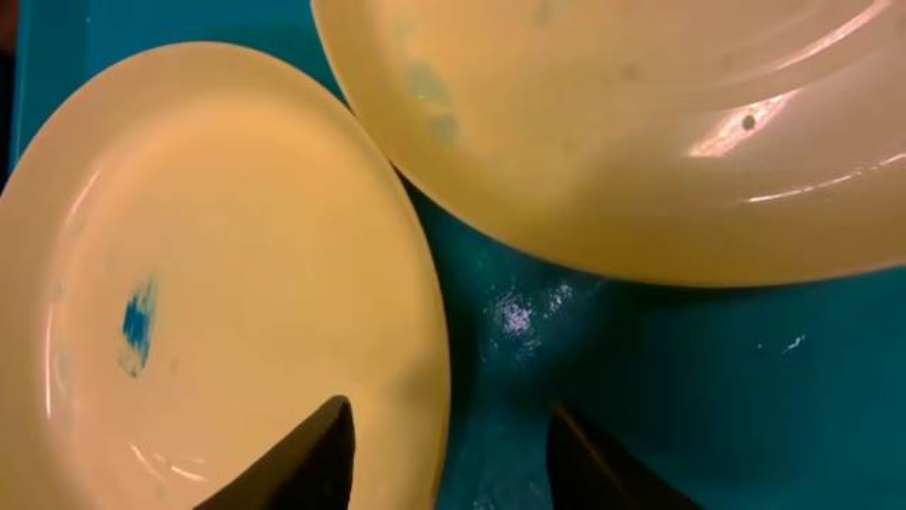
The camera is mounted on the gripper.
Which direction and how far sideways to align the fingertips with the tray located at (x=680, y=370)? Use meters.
0.055 right
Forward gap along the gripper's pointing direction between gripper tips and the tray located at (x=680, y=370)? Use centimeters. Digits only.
1.6
